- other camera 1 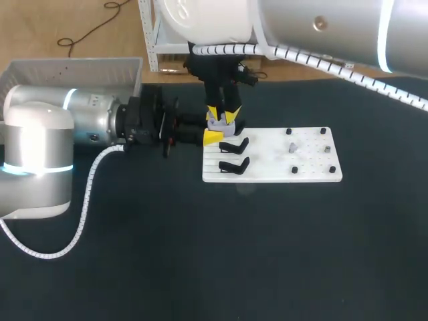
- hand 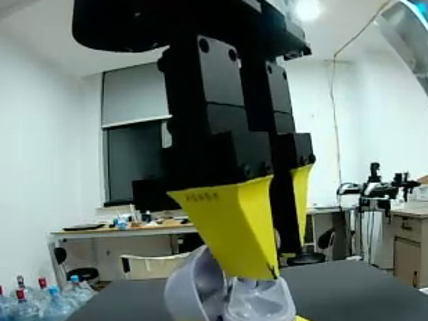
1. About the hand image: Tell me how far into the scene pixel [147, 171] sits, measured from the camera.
3.18 m
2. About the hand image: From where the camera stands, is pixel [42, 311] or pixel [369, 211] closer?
pixel [42, 311]
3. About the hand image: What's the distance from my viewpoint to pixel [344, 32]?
2.50 m
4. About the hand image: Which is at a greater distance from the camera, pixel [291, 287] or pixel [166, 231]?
pixel [166, 231]
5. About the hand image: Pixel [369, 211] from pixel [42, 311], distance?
2.56 m
